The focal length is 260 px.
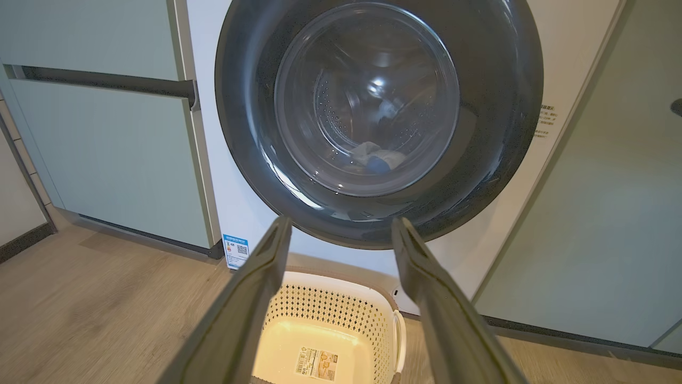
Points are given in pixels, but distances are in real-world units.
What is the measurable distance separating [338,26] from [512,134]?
0.287m

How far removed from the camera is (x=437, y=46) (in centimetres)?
34.7

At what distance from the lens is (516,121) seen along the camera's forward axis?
0.338m

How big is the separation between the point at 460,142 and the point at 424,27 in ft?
0.541

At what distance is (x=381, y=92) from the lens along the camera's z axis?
1.366ft

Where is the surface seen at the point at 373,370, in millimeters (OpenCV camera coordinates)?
(67, 372, 520)

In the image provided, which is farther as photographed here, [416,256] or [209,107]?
[209,107]

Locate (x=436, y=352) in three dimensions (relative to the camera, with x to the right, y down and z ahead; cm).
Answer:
(2.5, 4.3, 6.6)

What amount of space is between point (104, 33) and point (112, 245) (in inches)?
25.20

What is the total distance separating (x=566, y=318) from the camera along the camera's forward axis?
1.764 ft

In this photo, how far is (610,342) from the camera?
556mm

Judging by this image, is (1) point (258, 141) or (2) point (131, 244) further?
(2) point (131, 244)

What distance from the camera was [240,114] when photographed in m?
0.449

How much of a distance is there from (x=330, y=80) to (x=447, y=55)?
182 millimetres

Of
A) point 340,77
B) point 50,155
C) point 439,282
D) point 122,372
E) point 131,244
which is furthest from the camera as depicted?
point 131,244

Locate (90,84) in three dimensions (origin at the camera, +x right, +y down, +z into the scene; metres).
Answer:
(-0.522, -0.213, 0.522)

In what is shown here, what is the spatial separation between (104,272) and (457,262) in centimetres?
90.7

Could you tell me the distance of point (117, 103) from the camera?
0.519 meters

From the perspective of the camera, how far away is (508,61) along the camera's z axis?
316mm

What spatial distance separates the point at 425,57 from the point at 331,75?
14.8 cm

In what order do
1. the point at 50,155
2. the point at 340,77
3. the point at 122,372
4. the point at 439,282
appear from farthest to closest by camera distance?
the point at 50,155
the point at 122,372
the point at 340,77
the point at 439,282

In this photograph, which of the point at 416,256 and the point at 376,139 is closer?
the point at 416,256

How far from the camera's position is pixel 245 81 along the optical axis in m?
0.424
